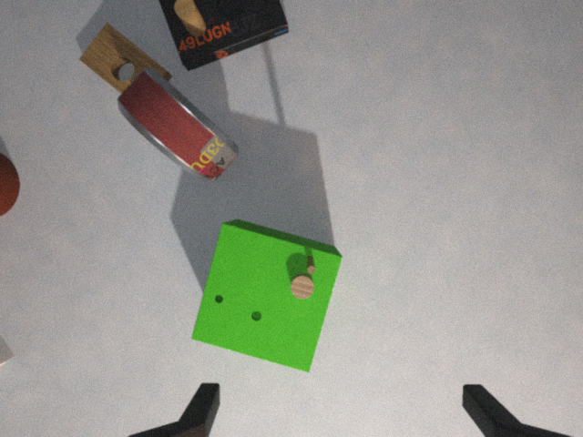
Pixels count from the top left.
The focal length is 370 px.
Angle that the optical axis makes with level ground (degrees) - 87°
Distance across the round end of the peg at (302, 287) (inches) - 0.6 inches
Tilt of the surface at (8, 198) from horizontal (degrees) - 77°
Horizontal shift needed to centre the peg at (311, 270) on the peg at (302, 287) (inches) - 0.7 inches
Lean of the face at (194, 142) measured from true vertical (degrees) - 53°
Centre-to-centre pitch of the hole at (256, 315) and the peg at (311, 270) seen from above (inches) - 2.1 inches
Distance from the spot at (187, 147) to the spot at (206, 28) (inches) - 4.7 inches
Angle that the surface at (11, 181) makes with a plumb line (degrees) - 13°
